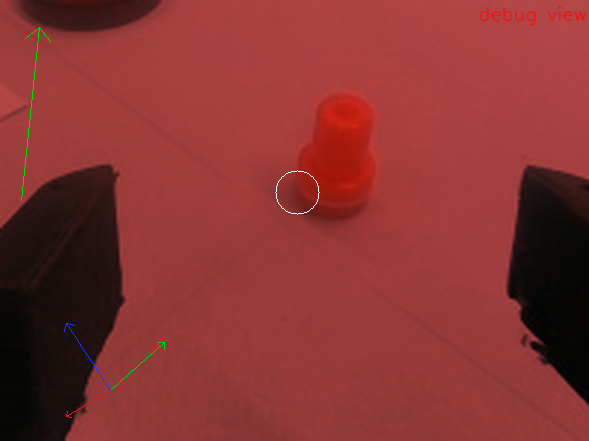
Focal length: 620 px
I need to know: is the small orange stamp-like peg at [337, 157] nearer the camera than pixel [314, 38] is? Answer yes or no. Yes.
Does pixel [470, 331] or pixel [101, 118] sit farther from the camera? Pixel [101, 118].
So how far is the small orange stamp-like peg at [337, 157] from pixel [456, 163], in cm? ~6.1 centimetres.
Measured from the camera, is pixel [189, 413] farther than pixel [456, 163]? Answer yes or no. No.
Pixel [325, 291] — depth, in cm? ~19.3 centimetres.
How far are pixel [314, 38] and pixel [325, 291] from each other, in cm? ~13.3 centimetres.
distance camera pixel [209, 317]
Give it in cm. ~18.4 centimetres.
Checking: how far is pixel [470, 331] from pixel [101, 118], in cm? ~15.3 centimetres.
